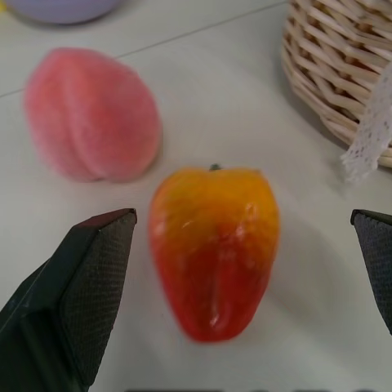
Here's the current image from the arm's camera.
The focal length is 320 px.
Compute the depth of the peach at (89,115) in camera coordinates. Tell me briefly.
149 mm, roughly.

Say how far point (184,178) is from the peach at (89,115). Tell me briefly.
It comes to 56 mm.

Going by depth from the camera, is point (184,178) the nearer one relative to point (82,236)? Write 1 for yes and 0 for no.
0

